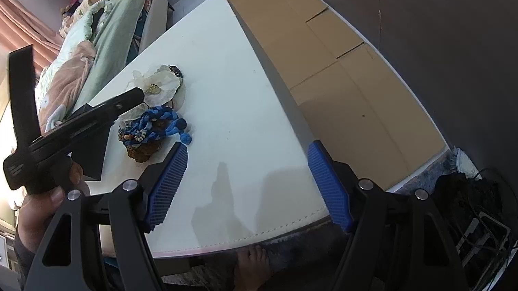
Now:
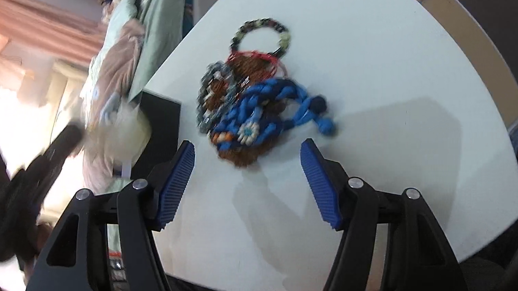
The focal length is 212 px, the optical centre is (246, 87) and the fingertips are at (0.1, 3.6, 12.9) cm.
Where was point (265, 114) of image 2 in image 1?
[153, 127]
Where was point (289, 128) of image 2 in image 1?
[164, 136]
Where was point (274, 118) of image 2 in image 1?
[156, 128]
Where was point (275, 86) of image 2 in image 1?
[160, 110]
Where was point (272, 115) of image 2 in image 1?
[158, 128]
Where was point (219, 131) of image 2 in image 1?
[126, 133]
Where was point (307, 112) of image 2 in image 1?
[174, 128]
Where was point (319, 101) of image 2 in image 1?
[181, 121]
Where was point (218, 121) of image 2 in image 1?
[128, 127]
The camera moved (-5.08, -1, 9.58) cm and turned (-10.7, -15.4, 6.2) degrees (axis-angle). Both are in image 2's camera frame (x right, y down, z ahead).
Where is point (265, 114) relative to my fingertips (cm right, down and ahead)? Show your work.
Same point in image 1: (153, 127)
Lens distortion: too large to triangulate
Depth by eye ≈ 13.7 cm
Right of the camera = (x − centre x) × depth / focal length = (265 − 246) × 13.7 / 212 = 1.2 cm
Down from the camera = (y − centre y) × depth / focal length = (114 − 87) × 13.7 / 212 = 1.7 cm
From the fingertips = (right, down, depth) − fingertips = (1.2, 1.7, 13.7) − (0.1, 3.6, 12.9) = (1.1, -1.9, 0.8) cm
Would the fingertips close on that exact spot? maybe
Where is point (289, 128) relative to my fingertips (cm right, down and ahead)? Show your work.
Same point in image 1: (164, 136)
Lens distortion: too large to triangulate
Depth by eye ≈ 12.7 cm
Right of the camera = (x − centre x) × depth / focal length = (289 − 246) × 12.7 / 212 = 2.6 cm
Down from the camera = (y − centre y) × depth / focal length = (128 − 87) × 12.7 / 212 = 2.5 cm
From the fingertips = (right, down, depth) − fingertips = (2.6, 2.5, 12.7) − (0.1, 3.6, 12.9) = (2.5, -1.1, -0.2) cm
Would the fingertips close on that exact spot? maybe
